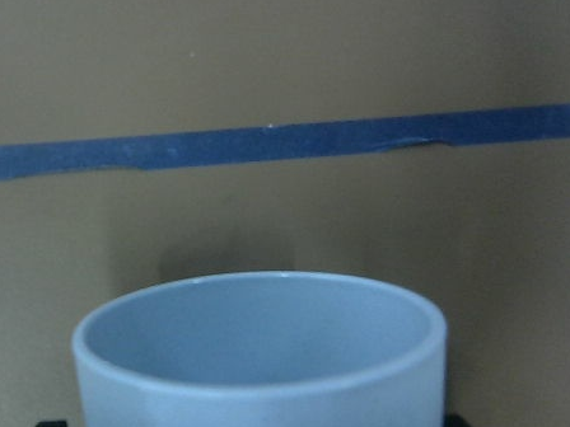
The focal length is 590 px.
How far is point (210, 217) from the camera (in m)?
0.172
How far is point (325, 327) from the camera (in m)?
0.157
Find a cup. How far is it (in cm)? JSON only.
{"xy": [251, 395], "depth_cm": 10.8}
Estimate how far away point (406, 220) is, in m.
0.174
